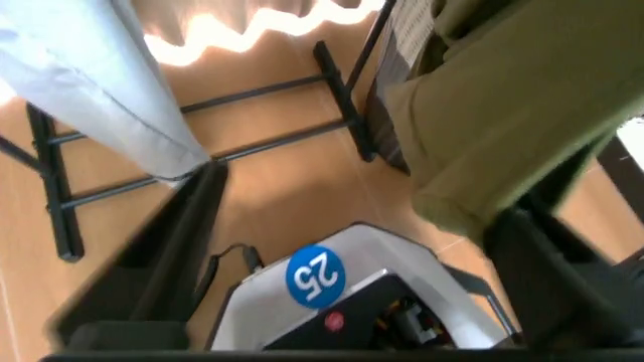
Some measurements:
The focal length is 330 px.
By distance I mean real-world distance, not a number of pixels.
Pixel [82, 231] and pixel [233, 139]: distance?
15.2 inches
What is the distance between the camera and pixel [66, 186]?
27.7 inches
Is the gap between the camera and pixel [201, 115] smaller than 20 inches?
no
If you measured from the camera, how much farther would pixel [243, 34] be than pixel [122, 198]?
5.2 inches
